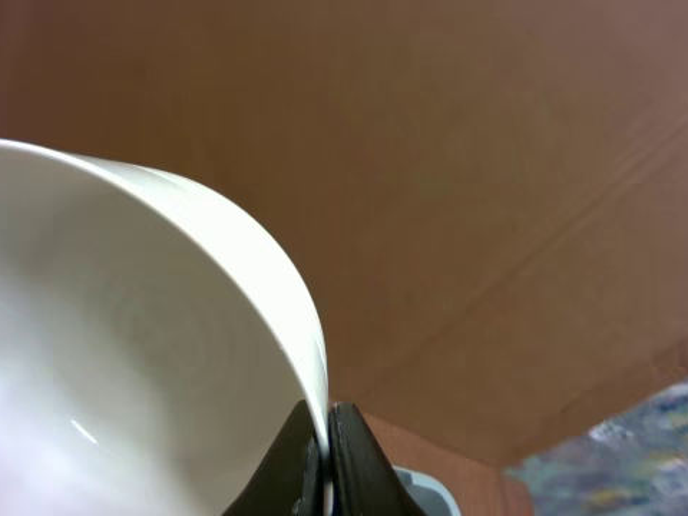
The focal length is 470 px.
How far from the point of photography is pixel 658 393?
0.437 meters

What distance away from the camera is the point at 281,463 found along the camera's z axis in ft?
0.219

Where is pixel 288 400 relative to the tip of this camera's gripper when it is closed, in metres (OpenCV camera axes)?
(-0.010, 0.002, 0.023)

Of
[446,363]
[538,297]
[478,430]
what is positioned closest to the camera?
[538,297]

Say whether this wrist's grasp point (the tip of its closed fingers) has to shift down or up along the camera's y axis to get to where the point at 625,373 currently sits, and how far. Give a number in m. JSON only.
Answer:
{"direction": "down", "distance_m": 0.068}

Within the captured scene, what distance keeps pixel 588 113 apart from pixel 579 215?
7.3 cm

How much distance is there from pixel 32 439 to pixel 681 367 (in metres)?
0.478

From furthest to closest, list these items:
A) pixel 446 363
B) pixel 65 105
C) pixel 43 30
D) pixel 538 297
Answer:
1. pixel 446 363
2. pixel 538 297
3. pixel 65 105
4. pixel 43 30

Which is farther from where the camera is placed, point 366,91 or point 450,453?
point 450,453

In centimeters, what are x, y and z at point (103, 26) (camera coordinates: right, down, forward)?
(-14.2, -13.7, 26.7)

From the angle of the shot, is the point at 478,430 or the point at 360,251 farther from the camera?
the point at 478,430

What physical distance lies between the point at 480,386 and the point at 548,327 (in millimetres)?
88

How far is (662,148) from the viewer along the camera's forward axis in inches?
11.66

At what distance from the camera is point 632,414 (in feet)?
1.508

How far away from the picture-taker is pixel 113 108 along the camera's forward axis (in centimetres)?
29.4

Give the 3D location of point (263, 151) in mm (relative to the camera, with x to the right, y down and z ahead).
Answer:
(-54, -71, 308)

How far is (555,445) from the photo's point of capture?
0.490 m

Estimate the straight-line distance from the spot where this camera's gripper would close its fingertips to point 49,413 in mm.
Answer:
86

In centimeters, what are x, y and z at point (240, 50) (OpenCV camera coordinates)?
(-6.1, -12.2, 27.1)

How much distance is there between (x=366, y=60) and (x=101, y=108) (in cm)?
17.4

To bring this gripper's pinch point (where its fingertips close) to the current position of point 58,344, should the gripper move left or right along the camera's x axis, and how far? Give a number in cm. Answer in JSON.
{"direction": "left", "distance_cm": 7.7}

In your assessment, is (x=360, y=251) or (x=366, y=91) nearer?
(x=366, y=91)

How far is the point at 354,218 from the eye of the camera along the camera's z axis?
13.21 inches

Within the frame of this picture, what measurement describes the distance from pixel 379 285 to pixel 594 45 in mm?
211

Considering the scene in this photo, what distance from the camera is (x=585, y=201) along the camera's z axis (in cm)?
32.0

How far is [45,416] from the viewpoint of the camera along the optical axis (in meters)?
0.126

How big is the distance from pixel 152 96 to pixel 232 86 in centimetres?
5.3
